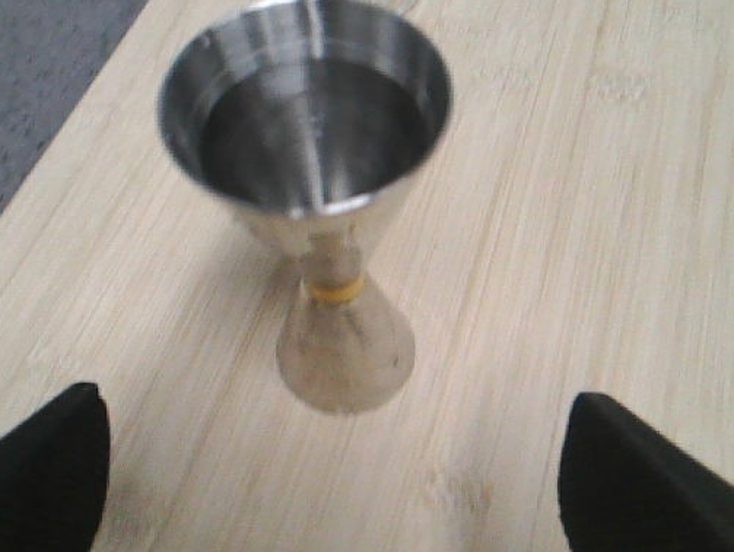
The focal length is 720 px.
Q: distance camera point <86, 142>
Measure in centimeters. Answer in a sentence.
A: Looking through the camera, point <86, 142> is about 25 centimeters away.
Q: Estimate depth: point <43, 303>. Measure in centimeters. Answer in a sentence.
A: In this image, the depth of point <43, 303> is roughly 22 centimeters.
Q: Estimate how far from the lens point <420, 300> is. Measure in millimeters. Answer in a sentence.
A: Point <420, 300> has a depth from the camera of 223 millimeters.
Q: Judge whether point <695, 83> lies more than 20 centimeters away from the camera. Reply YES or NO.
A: YES
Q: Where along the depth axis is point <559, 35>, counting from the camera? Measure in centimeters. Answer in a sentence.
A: The z-distance from the camera to point <559, 35> is 27 centimeters.
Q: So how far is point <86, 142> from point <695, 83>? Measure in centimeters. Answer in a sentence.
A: The real-world distance between point <86, 142> and point <695, 83> is approximately 22 centimeters.
